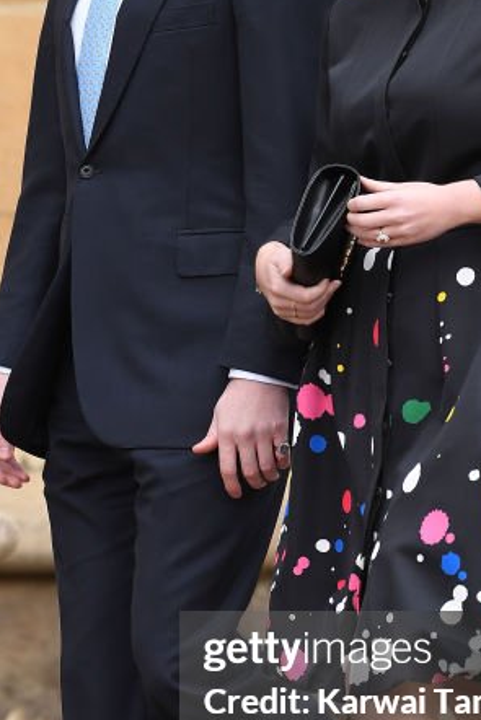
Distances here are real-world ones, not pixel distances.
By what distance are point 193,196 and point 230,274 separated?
12cm

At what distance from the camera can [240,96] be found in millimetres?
8557

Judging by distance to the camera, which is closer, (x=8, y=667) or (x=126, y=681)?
(x=126, y=681)

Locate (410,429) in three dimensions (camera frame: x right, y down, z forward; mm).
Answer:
(207, 85, 7963)

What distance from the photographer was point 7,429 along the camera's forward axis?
8870 mm

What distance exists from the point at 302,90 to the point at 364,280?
0.44m

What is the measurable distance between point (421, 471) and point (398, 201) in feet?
1.07

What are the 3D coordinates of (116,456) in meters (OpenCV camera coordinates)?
(-0.16, 0.13, 8.68)

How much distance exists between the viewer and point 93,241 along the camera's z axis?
864cm

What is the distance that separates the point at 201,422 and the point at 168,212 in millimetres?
303

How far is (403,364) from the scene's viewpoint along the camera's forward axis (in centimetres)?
801

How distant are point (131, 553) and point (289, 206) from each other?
0.58 meters

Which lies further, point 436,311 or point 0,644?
point 0,644

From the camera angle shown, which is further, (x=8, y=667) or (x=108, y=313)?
(x=8, y=667)

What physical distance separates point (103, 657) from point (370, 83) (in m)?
1.00

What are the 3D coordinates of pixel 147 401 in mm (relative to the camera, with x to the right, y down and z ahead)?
(-121, 54, 8509)

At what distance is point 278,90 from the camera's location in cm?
847

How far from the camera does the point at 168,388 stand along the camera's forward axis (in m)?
8.50

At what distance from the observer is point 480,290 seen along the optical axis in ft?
26.1

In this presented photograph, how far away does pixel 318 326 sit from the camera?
8.28m

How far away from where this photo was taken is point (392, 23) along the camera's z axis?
8220mm
